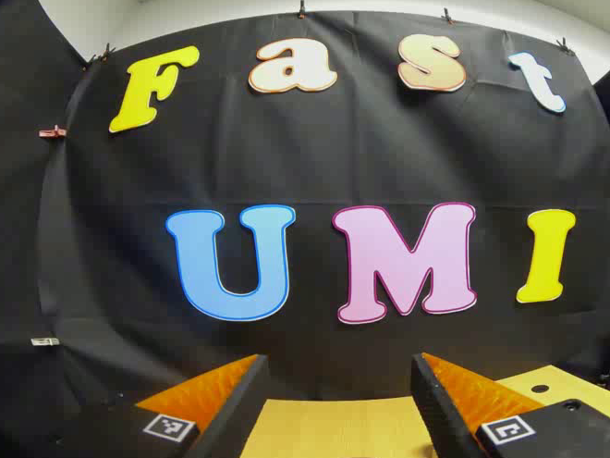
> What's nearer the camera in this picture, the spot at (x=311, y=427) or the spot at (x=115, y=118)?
spot at (x=311, y=427)
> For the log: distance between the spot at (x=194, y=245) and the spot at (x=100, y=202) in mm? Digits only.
376
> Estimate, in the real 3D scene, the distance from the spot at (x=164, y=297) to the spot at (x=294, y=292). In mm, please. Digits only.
351
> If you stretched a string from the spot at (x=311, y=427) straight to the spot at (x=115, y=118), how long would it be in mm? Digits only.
1169
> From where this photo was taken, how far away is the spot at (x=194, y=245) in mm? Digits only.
697
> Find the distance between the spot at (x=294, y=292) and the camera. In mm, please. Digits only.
686
